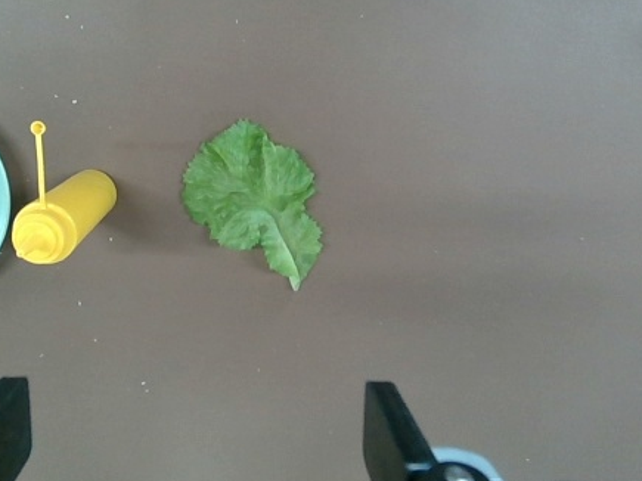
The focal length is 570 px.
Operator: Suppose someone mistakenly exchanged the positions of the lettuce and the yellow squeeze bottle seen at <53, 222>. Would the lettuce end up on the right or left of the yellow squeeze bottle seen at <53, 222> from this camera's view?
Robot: left
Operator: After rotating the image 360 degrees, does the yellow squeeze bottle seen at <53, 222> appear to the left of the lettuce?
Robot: yes
